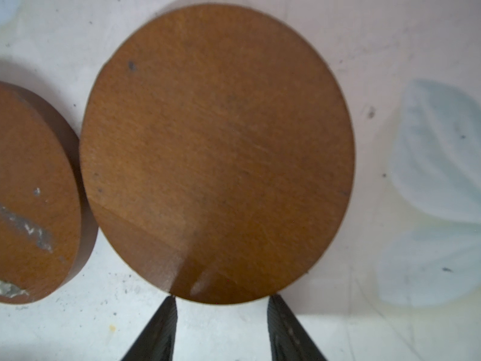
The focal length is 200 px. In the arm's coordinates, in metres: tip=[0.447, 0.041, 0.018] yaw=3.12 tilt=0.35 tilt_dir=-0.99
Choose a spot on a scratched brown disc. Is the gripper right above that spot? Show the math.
Scratched brown disc: pixel (17, 227)
Spot straight below the gripper: (219, 306)
Gap right in the image ≈ -0.102 m
Gap up in the image ≈ 0.032 m
Image right, in the arm's axes = (cos(yaw), sin(yaw)) = (cos(3.12), sin(3.12)) = (-1.000, 0.022)
Image up, in the arm's axes = (-sin(yaw), cos(yaw)) = (-0.022, -1.000)
Move = gap right * image right + gap up * image up = -0.102 * (-1.000, 0.022) + 0.032 * (-0.022, -1.000) = (0.101, -0.034) m
New position = tip + move = (0.447, 0.041) + (0.101, -0.034) = (0.548, 0.007) m
Distance to move = sqrt(0.101^2 + (-0.034)^2) = 0.107 m
Lined up (within 0.02 m)? 0.107 >= 0.02, so no
